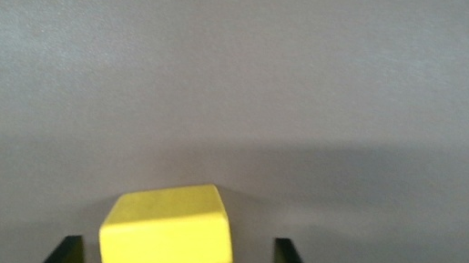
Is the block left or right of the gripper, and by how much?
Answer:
left: 0.3 cm
